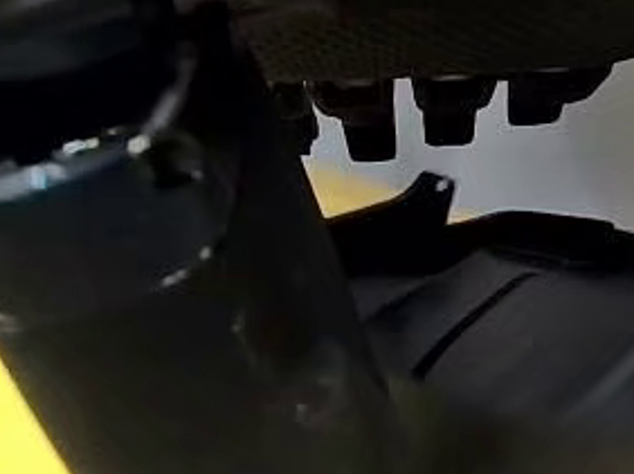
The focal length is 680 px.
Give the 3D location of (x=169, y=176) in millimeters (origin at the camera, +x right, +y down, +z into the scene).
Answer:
(-11, -4, 53)

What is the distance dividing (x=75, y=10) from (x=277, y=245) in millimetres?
23

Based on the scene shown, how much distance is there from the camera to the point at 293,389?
6.1cm

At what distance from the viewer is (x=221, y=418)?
0.06 meters

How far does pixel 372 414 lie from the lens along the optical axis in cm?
6.8

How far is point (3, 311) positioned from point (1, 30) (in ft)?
0.07

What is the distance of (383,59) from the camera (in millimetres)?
65

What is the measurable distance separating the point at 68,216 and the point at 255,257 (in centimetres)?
1.4

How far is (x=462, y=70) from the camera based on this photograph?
0.219ft

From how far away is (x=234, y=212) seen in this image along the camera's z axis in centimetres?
5.6

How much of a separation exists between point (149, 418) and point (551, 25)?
49mm

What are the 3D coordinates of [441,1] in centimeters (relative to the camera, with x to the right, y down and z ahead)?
(1.0, -1.9, 5.6)

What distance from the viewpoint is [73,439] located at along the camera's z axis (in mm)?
62

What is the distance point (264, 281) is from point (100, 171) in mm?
15

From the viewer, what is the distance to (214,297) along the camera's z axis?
5.6cm

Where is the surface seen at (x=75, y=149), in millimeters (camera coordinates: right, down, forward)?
(-18, -6, 55)

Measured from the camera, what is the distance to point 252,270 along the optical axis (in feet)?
0.19
